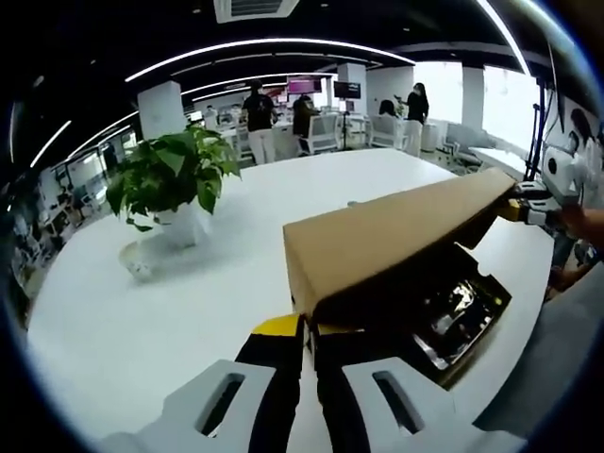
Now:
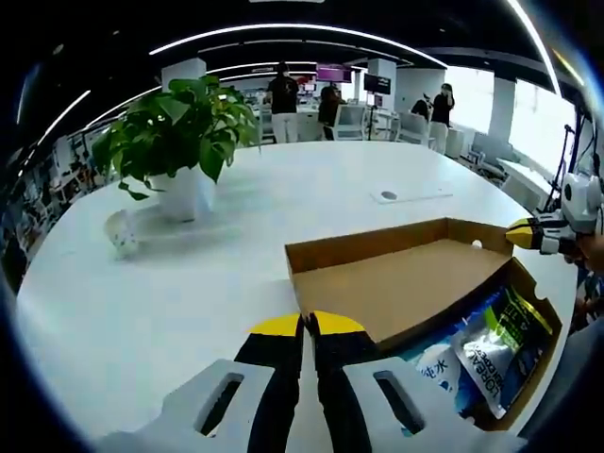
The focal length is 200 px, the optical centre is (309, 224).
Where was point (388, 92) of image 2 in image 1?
[359, 96]
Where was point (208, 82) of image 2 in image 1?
[193, 130]
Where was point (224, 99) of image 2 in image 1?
[207, 142]
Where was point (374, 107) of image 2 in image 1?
[346, 113]
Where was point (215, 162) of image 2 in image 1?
[210, 199]
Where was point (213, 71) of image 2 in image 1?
[188, 91]
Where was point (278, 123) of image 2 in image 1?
[255, 140]
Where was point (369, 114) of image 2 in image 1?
[342, 120]
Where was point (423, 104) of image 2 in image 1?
[389, 103]
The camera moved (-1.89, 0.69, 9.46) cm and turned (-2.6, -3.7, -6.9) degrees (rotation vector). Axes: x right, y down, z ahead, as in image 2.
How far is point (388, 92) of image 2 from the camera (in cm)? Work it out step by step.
Same point in image 1: (359, 96)
Lens distortion: too large to triangulate
Depth ≈ 303.5 cm
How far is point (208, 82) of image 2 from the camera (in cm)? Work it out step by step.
Same point in image 1: (193, 130)
Lens distortion: too large to triangulate
Depth ≈ 24.2 cm
